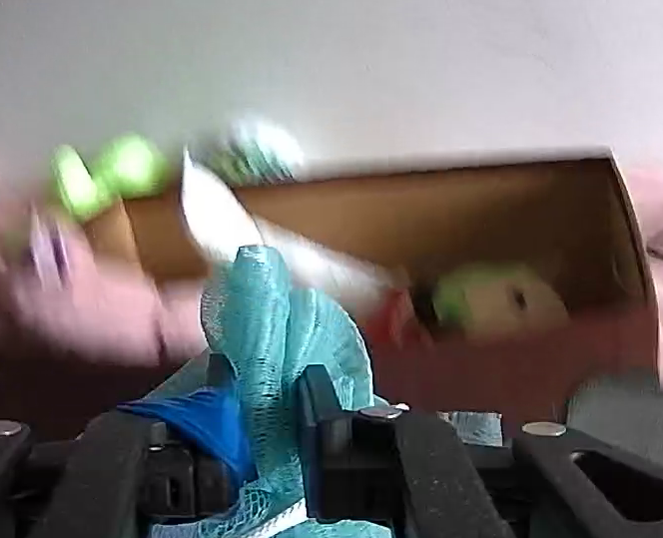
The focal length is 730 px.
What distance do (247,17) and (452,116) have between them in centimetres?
22.4

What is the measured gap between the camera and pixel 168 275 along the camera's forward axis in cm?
47.8

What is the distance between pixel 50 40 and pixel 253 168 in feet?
1.033

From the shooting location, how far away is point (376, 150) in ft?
2.356

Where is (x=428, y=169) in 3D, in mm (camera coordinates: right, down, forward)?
(54, -55, 408)

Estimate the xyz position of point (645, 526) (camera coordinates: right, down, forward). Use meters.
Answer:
(0.032, 0.026, 0.067)

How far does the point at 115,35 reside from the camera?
75.4 centimetres

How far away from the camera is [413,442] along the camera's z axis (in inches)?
3.61

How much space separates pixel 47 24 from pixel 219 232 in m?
0.521

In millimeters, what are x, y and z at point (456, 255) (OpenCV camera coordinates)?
(72, -7, 422)

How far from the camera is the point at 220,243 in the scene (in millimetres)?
403

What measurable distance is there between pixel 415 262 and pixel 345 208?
51 millimetres

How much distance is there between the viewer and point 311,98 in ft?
2.352

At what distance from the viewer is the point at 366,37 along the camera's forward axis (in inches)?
26.52

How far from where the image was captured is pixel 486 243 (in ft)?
1.355

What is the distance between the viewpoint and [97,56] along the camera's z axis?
77.0 cm
